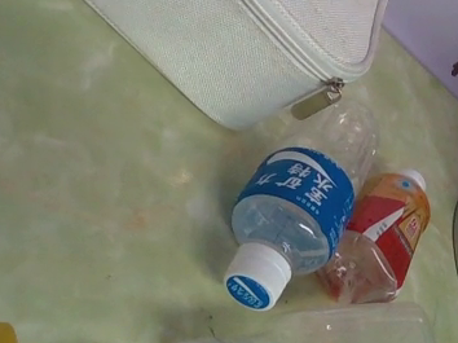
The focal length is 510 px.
**Question:** Tell me the distance from the viewpoint to the blue-labelled bottle at (x=293, y=211).
**Answer:** About 10.7 inches.

**Question:** How wide is the blue-labelled bottle at (x=293, y=211) from the gripper's point of view?
**Answer:** About 2.3 inches.

**Question:** how far is the red-orange bottle at (x=366, y=269) from the blue-labelled bottle at (x=293, y=211) in real life
**Answer:** About 3.2 inches.

